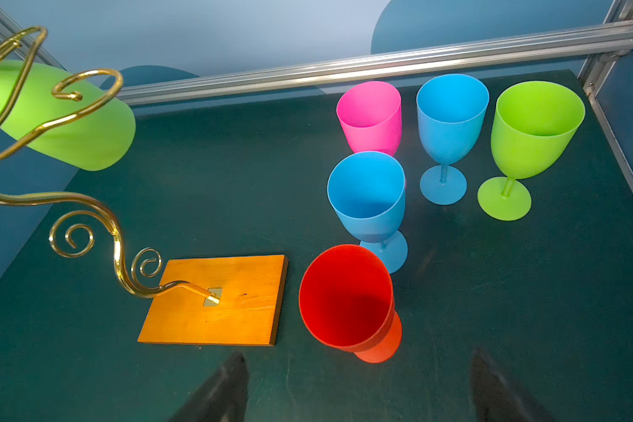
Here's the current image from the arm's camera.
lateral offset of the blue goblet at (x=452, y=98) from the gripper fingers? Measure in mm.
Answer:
Estimate: 136 mm to the right.
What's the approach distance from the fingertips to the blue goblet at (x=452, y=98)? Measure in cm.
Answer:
Around 33.2 cm forward.
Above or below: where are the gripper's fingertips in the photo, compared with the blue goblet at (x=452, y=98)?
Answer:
In the photo, the gripper's fingertips are below the blue goblet at (x=452, y=98).
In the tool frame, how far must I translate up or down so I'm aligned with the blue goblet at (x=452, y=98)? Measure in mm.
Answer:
It's 33 mm up in the gripper's frame.
